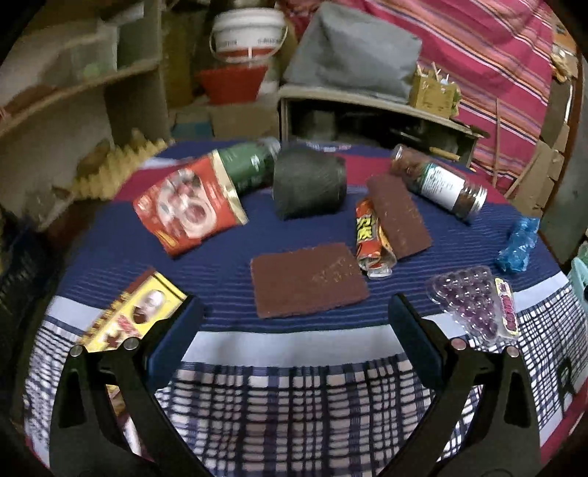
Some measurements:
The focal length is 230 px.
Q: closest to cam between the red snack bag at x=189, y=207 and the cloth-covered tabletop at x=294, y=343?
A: The cloth-covered tabletop.
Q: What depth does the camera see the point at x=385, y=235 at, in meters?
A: About 0.193 meters.
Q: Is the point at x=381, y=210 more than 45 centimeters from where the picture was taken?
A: No.
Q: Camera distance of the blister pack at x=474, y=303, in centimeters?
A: About 15.1 centimeters.
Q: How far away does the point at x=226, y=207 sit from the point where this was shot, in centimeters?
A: About 22.3 centimeters.
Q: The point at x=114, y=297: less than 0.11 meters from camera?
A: No.
